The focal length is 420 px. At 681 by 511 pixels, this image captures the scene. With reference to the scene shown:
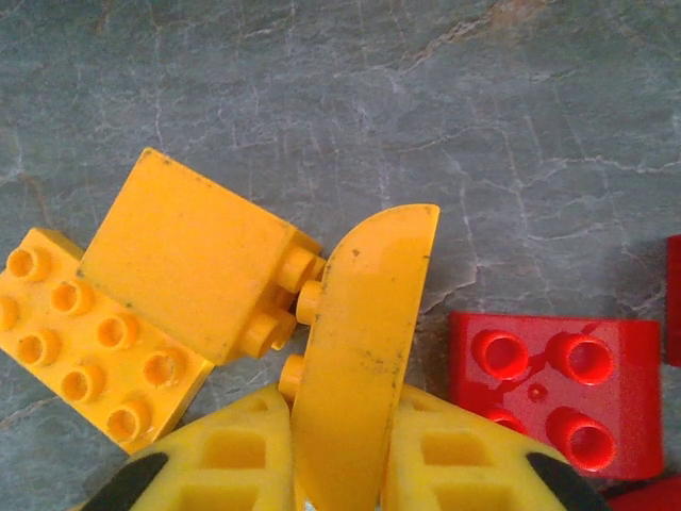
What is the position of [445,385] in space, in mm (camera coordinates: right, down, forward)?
(26, 34, 106)

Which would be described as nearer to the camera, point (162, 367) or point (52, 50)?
point (162, 367)

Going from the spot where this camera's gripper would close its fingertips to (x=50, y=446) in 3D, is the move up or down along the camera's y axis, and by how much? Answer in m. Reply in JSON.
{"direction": "down", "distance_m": 0.020}

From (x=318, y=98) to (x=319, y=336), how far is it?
0.071 metres

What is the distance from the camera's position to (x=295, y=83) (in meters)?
0.120

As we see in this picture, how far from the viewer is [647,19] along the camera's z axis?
0.359 feet

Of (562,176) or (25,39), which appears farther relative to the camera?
(25,39)

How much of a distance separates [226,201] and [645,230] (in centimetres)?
10.2

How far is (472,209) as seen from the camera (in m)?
0.110

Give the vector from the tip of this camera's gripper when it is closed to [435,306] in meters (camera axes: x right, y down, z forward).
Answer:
(0.023, -0.021, 0.015)

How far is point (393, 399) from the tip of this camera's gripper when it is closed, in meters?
0.021

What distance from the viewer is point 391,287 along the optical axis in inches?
3.09

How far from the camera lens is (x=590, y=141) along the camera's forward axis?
10.8cm

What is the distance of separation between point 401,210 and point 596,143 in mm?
65

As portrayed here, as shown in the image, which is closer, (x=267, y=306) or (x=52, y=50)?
(x=267, y=306)

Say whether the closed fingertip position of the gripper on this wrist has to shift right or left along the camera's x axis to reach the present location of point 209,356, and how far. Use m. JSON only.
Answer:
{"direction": "left", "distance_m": 0.027}

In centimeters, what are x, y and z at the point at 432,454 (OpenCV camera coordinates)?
(1.3, 3.1, 6.3)

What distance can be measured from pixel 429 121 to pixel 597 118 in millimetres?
44

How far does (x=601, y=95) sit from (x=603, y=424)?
82mm

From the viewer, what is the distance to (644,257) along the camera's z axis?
0.103 meters

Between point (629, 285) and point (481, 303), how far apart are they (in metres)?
0.037

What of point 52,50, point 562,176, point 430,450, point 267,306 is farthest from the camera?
point 52,50

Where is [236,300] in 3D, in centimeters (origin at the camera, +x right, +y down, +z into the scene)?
(-2.1, 1.0, 8.3)

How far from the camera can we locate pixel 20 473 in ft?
0.386

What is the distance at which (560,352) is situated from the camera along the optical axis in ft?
0.271

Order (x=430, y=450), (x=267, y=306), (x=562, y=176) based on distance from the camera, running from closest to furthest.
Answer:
(x=430, y=450) → (x=267, y=306) → (x=562, y=176)

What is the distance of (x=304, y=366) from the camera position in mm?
80
